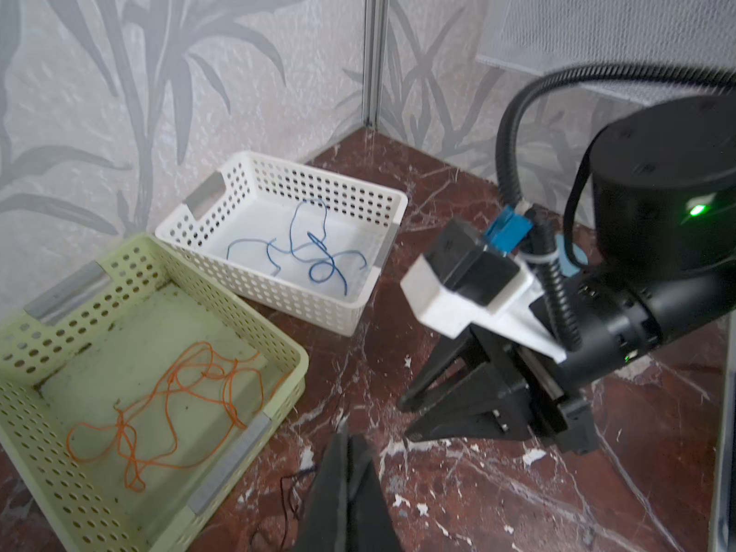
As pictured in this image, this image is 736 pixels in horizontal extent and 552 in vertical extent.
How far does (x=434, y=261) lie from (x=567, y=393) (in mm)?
98

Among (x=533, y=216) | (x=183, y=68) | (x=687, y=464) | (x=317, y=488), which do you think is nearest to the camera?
(x=317, y=488)

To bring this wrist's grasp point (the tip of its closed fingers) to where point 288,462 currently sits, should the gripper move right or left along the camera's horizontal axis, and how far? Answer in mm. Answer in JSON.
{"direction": "left", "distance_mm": 79}

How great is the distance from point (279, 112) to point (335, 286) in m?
0.36

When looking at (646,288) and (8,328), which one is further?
(8,328)

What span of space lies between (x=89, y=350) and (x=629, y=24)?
822 millimetres

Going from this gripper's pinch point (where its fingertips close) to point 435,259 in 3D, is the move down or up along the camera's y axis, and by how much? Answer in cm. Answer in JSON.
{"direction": "up", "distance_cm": 5.8}

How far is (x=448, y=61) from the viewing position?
2.056 feet

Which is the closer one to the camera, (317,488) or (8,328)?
(317,488)

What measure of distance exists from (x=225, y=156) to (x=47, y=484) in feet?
1.53

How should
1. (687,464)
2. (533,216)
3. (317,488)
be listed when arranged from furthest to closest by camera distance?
1. (687,464)
2. (533,216)
3. (317,488)

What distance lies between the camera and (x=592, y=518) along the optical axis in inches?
12.51

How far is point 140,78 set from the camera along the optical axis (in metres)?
0.38

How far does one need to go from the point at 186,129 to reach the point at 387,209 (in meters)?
0.33

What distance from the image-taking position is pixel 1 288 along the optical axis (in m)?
0.36

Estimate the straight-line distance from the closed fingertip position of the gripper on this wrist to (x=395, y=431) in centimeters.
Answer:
28.2

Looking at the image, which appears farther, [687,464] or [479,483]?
[687,464]

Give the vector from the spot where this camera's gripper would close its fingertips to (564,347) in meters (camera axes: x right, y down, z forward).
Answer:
(0.114, -0.014, 0.083)

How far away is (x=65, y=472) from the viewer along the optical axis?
266 mm

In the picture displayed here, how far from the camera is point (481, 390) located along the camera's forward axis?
19.0 centimetres

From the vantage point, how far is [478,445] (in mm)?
348

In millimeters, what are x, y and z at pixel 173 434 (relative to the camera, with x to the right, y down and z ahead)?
(-214, 163, 327)

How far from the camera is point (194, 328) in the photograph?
1.319 feet

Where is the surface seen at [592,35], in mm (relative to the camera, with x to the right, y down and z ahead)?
(324, -327, 470)

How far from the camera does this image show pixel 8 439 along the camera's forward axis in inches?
9.62

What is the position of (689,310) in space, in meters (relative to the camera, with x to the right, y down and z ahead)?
(0.174, 0.017, 0.179)

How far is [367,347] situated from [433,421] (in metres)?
0.20
